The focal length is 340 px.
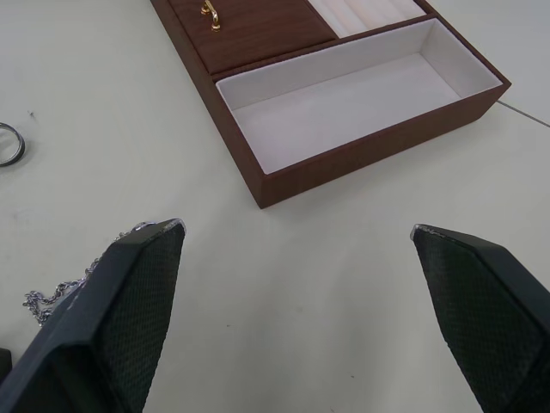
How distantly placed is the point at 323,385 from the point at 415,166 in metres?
0.132

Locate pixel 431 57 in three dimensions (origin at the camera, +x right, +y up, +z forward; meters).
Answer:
(0.112, 0.104, 0.236)

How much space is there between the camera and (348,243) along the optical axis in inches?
6.75

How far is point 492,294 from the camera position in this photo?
0.067 m

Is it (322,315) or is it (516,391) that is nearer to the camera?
(516,391)

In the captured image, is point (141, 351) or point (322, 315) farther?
point (322, 315)

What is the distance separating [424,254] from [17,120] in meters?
0.218

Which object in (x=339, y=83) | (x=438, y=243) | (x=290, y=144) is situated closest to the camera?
(x=438, y=243)

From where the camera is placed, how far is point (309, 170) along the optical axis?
0.166 m

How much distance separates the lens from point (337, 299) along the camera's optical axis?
0.156 metres

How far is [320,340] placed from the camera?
0.482 feet

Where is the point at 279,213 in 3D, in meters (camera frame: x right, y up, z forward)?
(0.003, -0.005, 0.178)

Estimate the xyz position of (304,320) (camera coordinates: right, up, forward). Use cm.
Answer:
(1.4, -5.2, 15.1)

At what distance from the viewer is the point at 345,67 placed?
223 millimetres

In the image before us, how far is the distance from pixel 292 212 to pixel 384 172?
6.2 centimetres

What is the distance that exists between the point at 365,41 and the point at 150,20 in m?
0.153

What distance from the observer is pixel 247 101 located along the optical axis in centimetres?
20.6

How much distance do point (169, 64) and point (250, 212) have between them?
0.401 ft

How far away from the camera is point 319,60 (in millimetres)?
206

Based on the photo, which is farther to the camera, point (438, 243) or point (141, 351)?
point (438, 243)

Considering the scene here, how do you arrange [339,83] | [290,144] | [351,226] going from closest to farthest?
[351,226] → [290,144] → [339,83]

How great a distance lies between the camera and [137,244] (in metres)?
0.073

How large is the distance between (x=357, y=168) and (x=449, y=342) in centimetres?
12.3
